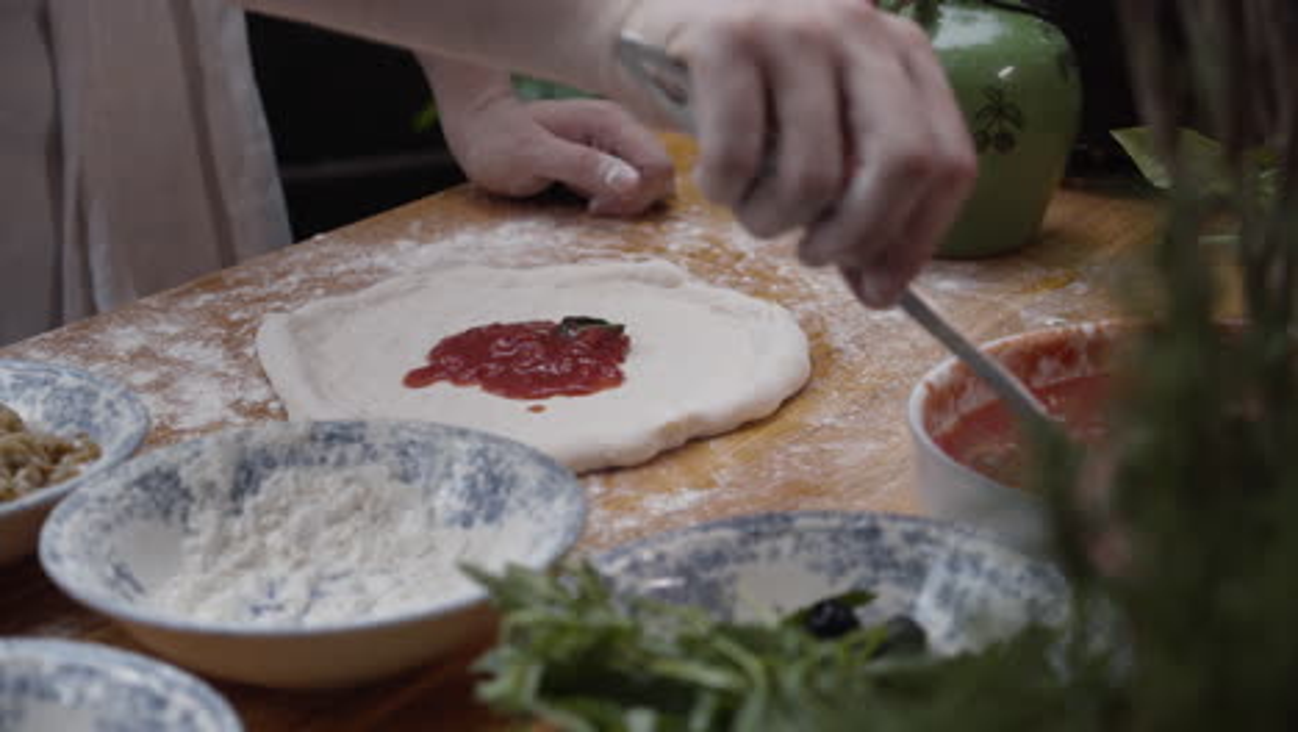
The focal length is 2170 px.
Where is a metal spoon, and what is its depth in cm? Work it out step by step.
Pixel: (913, 303)
Edge pixels: (619, 42), (1052, 425)
Apparent size = √((1052 - 619)² + (425 - 42)²) = 578 px
True size ≈ 23.2 cm
Depth = focal length × true size / apparent size = 2170 × 23.2 / 578 = 87.1 cm
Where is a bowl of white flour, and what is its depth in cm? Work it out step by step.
Pixel: (312, 544)
Edge pixels: (45, 567), (583, 517)
Apparent size = √((583 - 45)² + (567 - 517)²) = 540 px
True size ≈ 21.1 cm
Depth = focal length × true size / apparent size = 2170 × 21.1 / 540 = 84.8 cm
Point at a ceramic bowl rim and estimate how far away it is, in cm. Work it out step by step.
Pixel: (312, 630)
Edge pixels: (45, 569), (589, 508)
Apparent size = √((589 - 45)² + (569 - 508)²) = 547 px
True size ≈ 19.9 cm
Depth = focal length × true size / apparent size = 2170 × 19.9 / 547 = 78.9 cm
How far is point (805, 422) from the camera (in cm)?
102.7
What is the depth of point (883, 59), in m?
0.82
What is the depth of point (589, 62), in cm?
91.8
